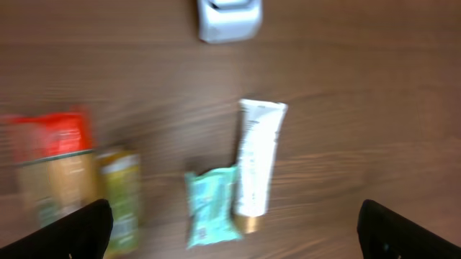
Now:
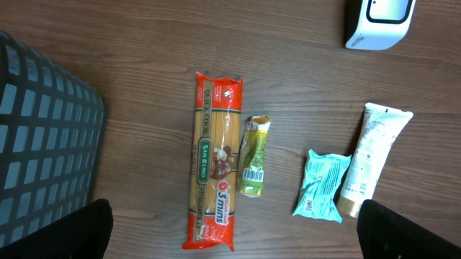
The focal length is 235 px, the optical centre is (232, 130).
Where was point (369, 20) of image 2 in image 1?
[214, 8]
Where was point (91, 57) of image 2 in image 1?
out of view
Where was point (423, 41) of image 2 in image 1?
[285, 21]
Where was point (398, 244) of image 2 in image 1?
on the gripper
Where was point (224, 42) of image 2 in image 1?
[45, 63]
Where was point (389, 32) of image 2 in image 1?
[240, 19]
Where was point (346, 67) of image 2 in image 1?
[211, 64]
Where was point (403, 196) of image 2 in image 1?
[300, 187]
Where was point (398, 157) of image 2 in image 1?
[287, 148]
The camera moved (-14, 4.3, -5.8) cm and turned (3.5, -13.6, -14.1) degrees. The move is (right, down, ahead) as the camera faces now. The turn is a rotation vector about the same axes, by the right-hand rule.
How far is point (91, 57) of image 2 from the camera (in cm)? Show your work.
In image 1: out of view, so can't triangulate
Depth ≈ 44.4 cm
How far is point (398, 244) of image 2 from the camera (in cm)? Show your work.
In image 1: it moves with the camera, so can't triangulate
Depth ≈ 7.3 cm
